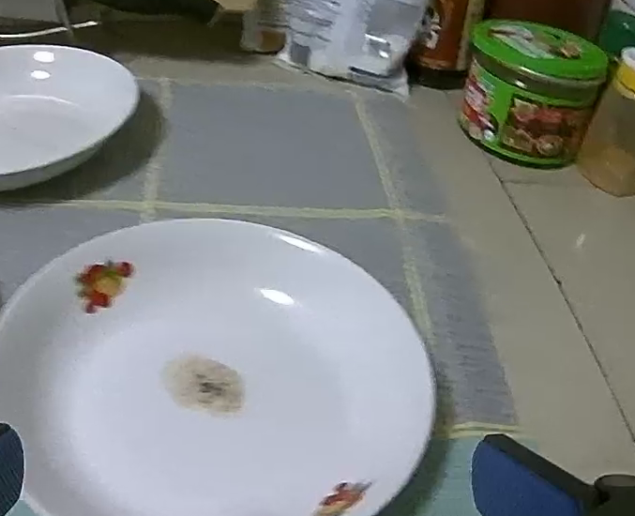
**Question:** What's the depth to point (533,500) (inches)? Spell it out.
**Answer:** four inches

**Question:** How far off is point (275,353) from point (204,69) (inches)? Spell it out.
**Answer:** thirteen inches

**Question:** How far apart are point (237,407) and point (359,58) in real space, point to point (inches)? Spell it out.
**Answer:** thirteen inches

**Question:** Which is more close to camera, point (518,246) or point (204,69)?
**Answer:** point (518,246)

